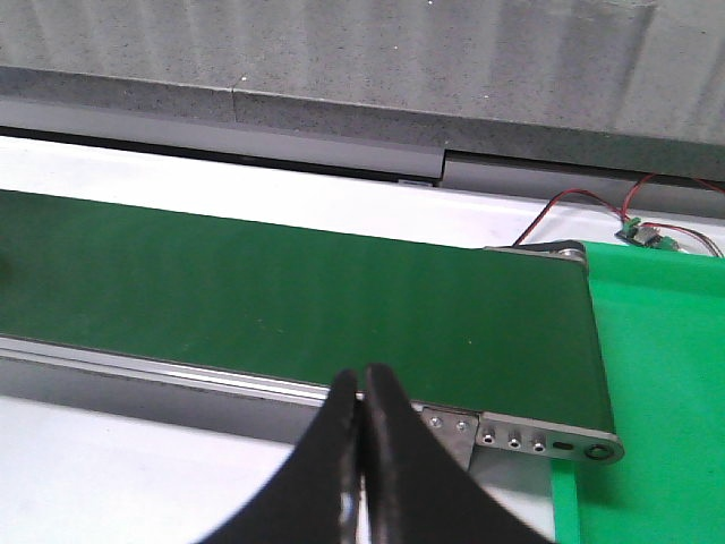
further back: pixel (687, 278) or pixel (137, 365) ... Pixel (687, 278).
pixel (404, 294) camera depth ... 39.8 centimeters.
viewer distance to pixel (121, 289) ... 39.4 centimeters.
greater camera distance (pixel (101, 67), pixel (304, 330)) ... Pixel (101, 67).
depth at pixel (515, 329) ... 37.5 centimeters.
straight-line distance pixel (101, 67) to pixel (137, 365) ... 40.9 centimeters.
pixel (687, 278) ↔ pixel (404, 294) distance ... 26.5 centimeters.
